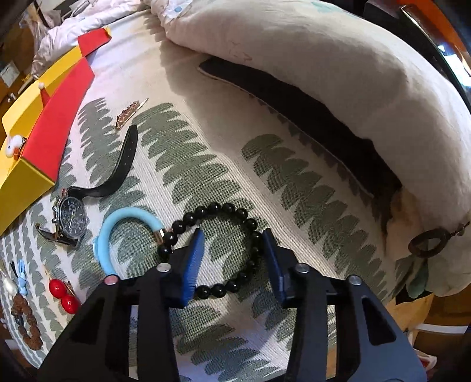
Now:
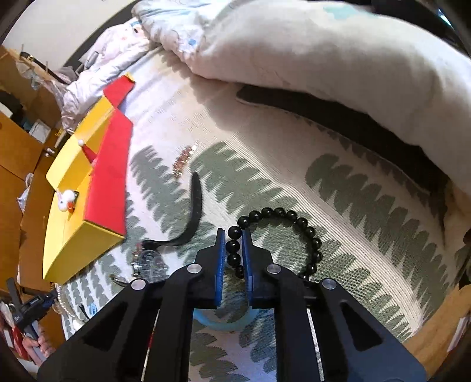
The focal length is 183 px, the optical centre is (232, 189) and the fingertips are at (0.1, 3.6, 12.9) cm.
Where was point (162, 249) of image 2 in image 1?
[87, 200]
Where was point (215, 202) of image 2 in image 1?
[146, 157]
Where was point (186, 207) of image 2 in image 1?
[117, 158]
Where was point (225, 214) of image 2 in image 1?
[152, 171]
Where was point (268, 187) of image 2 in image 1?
[202, 152]
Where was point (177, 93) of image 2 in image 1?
[145, 53]
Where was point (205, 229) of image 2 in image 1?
[131, 184]
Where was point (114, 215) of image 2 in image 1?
[51, 160]
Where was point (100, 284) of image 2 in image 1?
[28, 236]
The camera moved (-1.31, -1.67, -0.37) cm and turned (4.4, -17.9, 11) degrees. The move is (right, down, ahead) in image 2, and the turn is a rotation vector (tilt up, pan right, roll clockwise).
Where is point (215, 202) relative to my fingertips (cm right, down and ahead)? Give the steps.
Same point in image 1: (146, 157)
Lens distortion: small
Corrected for the turn = (146, 157) rotated by (-4.4, 17.9, -11) degrees = (206, 184)
Disparity in y = 184 − 202 = -18 px
Pixels from centre = 184 − 189 = -5 px
Depth = (focal length × move down − pixels from centre × move ahead) ÷ disparity = (183 × (-1.67) − (-5) × (-0.37)) ÷ (-18) = (-305.61 − 1.85) ÷ (-18) = -307.46 ÷ (-18) = 17.1 cm
Right of the camera = (x − centre x) × depth ÷ focal length = (215 − 232) × 17.1 ÷ 183 = -1.6 cm
Down from the camera = (y − centre y) × depth ÷ focal length = (202 − 189) × 17.1 ÷ 183 = 1.2 cm
Offset = (right, down, depth) − fingertips = (-1.6, 1.2, 17.1) − (0.1, 3.6, 12.9) = (-1.7, -2.4, 4.2) cm
Between the fingers? no
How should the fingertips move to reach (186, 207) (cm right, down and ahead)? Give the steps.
Same point in image 1: (117, 158)
Lens distortion: large, but it has little effect on this depth
Corrected for the turn = (117, 158) rotated by (-4.4, 17.9, -11) degrees = (184, 190)
Disparity in y = 190 − 207 = -17 px
Pixels from centre = 190 − 189 = 1 px
Depth = (focal length × move down − pixels from centre × move ahead) ÷ disparity = (183 × (-1.67) − 1 × (-0.37)) ÷ (-17) = (-305.61 − (-0.37)) ÷ (-17) = -305.24 ÷ (-17) = 18.0 cm
Right of the camera ≈ -4.7 cm
Down from the camera ≈ 1.8 cm
Offset = (right, down, depth) − fingertips = (-4.7, 1.8, 18.0) − (0.1, 3.6, 12.9) = (-4.8, -1.8, 5.1) cm
Between the fingers? no
